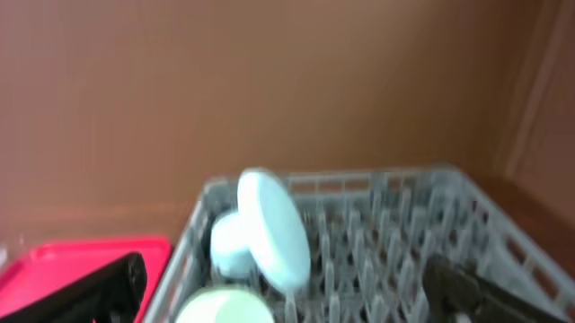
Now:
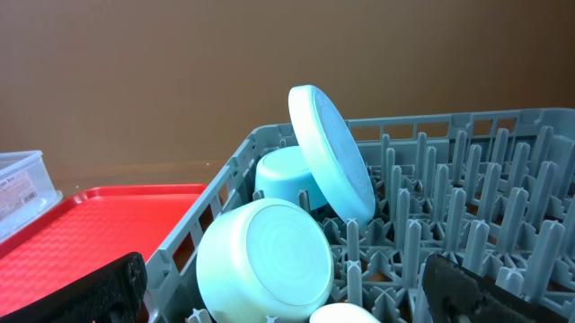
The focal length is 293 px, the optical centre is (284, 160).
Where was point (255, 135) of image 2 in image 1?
[208, 195]
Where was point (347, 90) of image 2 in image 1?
[288, 144]
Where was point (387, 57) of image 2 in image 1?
[321, 119]
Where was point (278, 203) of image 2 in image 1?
[236, 297]
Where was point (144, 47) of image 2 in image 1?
[91, 103]
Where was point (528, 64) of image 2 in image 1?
[429, 126]
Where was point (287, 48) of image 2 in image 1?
[234, 109]
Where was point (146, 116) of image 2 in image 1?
[95, 165]
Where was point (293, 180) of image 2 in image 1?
[243, 253]
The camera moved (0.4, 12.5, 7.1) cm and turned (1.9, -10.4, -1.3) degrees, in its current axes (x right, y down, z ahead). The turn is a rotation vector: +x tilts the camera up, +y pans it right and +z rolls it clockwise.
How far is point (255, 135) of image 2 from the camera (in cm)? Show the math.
Match in image 1: (208, 195)
Lens distortion: small
With the camera's turn undone = (208, 195) rotated by (-1.9, 10.4, 1.3) degrees = (262, 203)
Shift in y = 203 − 135 = 68 px
Pixels from centre = 203 − 160 = 43 px
Depth = (focal length × move down − pixels from centre × move ahead) ÷ shift = (293 × 12.5 − 43 × 7.1) ÷ 68 = (3662.5 − 305.3) ÷ 68 = 3357.2 ÷ 68 = 49.4 cm
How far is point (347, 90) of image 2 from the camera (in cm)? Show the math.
Match in image 1: (288, 144)
Lens distortion: small
With the camera's turn undone = (288, 144) rotated by (-1.9, 10.4, 1.3) degrees = (342, 154)
Shift in y = 154 − 90 = 64 px
Pixels from centre = 154 − 160 = -6 px
Depth = (focal length × move down − pixels from centre × move ahead) ÷ shift = (293 × 12.5 − (-6) × 7.1) ÷ 64 = (3662.5 − (-42.6)) ÷ 64 = 3705.1 ÷ 64 = 57.9 cm
